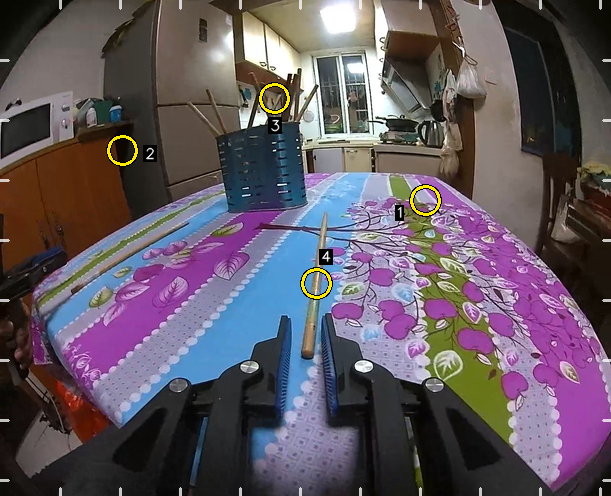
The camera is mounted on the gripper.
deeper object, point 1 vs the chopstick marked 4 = point 1
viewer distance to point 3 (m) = 2.7
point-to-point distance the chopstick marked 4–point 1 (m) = 0.3
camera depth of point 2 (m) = 0.8
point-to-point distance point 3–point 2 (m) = 2.6
